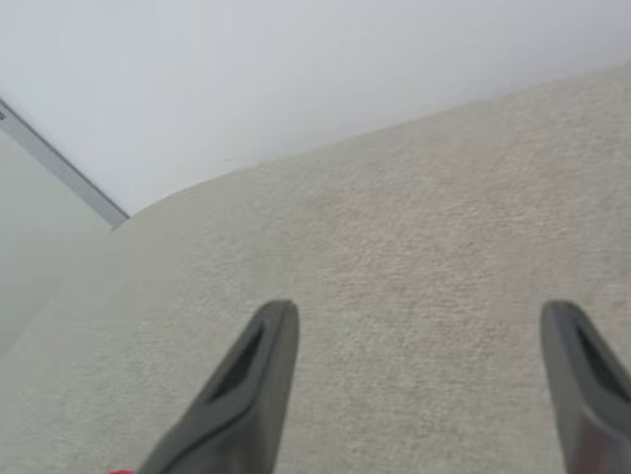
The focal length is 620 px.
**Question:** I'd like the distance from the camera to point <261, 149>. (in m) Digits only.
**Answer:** 0.847

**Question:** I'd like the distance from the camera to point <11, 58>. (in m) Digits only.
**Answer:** 0.980

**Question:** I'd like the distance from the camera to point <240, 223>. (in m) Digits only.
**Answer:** 0.512

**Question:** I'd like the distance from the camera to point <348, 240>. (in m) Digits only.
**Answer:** 0.377

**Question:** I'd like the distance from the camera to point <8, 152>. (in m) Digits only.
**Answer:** 1.103

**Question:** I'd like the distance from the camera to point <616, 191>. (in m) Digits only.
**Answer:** 0.268

